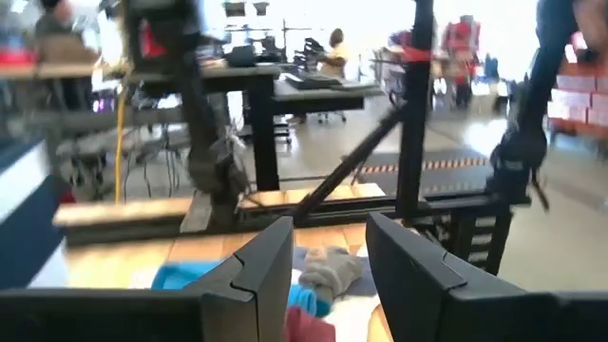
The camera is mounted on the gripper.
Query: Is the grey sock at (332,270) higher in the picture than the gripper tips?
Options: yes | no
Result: no
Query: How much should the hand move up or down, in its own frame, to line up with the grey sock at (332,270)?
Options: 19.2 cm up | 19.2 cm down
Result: 19.2 cm down
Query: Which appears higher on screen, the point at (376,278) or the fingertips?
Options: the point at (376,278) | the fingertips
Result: the fingertips
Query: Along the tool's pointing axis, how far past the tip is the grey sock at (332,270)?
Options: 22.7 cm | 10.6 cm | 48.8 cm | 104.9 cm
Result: 22.7 cm
